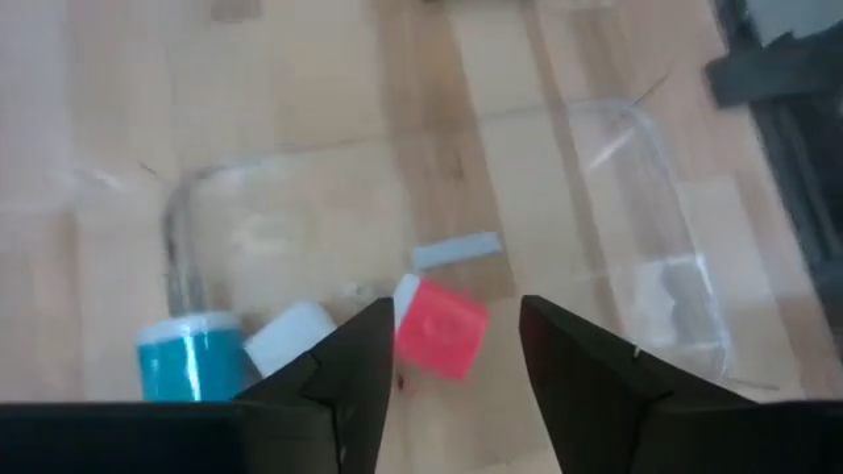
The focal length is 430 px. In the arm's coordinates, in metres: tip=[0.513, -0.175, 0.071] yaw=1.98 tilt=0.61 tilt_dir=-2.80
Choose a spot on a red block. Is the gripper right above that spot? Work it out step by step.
Red block: pixel (441, 328)
Spot straight below the gripper: (448, 325)
Error right in the image ≈ -0.003 m
Error up in the image ≈ -0.001 m
Image right, in the arm's axes = (cos(yaw), sin(yaw)) = (cos(1.98), sin(1.98)) = (-0.398, 0.917)
Image up, in the arm's axes = (-sin(yaw), cos(yaw)) = (-0.917, -0.398)
Move = error right × image right + error up × image up = -0.003 × (-0.398, 0.917) + (-0.001) × (-0.917, -0.398) = (0.002, -0.002) m
Target = tip + move = (0.513, -0.175) + (0.002, -0.002) = (0.515, -0.177) m
Length of the move = √(0.002² + (-0.002)²) = 0.003 m
Lined up (within 0.02 m)? 0.003 < 0.02, so yes
